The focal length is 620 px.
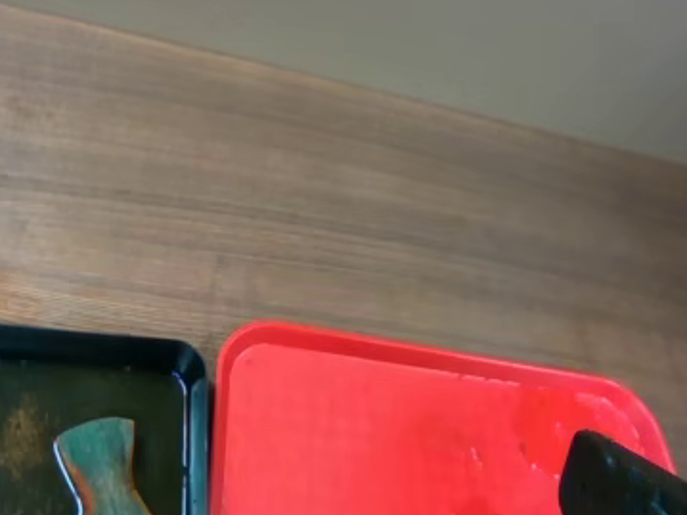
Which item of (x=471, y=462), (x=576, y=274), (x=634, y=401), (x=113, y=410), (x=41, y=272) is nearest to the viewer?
(x=113, y=410)

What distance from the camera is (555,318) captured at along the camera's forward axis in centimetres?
65.3

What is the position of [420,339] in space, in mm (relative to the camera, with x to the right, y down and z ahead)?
(66, 73, 571)

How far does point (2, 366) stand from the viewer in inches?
16.08

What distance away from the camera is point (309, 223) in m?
0.599

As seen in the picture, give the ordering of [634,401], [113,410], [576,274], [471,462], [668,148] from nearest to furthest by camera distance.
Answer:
[113,410] < [471,462] < [634,401] < [576,274] < [668,148]

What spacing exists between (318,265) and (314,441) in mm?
166

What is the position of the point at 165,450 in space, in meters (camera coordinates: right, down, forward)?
(-0.125, 0.136, 0.425)

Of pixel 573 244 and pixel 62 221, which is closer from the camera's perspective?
pixel 62 221

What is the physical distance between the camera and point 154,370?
17.75 inches

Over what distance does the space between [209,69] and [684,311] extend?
1.914 feet

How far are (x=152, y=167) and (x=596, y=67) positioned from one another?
0.529 m

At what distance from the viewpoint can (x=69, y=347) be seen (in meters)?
0.417

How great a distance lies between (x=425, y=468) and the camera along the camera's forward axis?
1.638 feet

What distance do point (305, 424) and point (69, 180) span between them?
0.290m

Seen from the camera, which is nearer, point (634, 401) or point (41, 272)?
point (41, 272)

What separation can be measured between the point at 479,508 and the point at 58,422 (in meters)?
0.322

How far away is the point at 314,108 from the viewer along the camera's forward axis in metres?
0.697

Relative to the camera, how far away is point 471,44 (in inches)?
28.35

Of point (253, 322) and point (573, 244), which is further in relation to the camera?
point (573, 244)

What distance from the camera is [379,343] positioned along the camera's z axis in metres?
0.530

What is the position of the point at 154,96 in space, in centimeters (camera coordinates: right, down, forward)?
(-19.4, -16.5, 61.4)

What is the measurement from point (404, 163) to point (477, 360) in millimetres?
242
